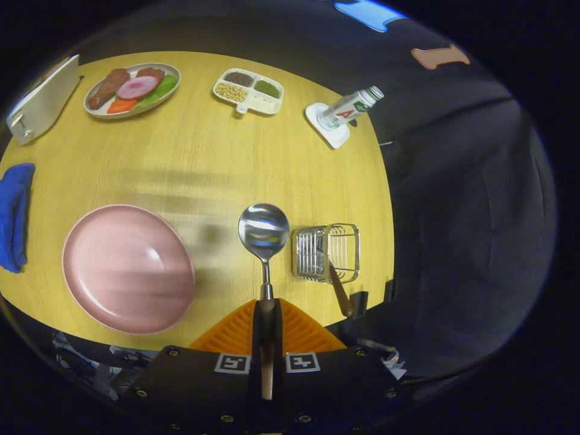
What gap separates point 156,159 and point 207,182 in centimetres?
10.2

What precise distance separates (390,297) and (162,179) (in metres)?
0.701

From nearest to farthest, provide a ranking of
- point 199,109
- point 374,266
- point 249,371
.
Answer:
point 249,371
point 199,109
point 374,266

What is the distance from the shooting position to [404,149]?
0.780m

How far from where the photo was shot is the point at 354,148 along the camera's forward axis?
553mm

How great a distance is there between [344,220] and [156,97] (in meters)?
0.505

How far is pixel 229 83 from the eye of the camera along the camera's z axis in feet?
1.119

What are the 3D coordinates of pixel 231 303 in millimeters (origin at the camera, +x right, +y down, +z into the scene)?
(-93, 162, 285)

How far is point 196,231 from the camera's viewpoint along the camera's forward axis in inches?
10.90

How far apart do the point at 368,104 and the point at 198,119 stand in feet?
1.232

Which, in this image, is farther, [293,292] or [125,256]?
[293,292]

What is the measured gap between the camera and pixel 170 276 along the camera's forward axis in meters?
0.233

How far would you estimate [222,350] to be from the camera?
6.9 cm

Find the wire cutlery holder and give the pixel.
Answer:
[327,252]

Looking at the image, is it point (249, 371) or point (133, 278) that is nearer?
point (249, 371)

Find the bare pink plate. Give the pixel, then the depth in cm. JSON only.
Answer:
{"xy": [127, 269], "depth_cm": 20.1}

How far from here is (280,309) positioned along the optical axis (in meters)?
0.120

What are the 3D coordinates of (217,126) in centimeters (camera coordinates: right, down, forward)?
(-13.6, -20.5, 32.8)

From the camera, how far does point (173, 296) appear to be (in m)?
0.227
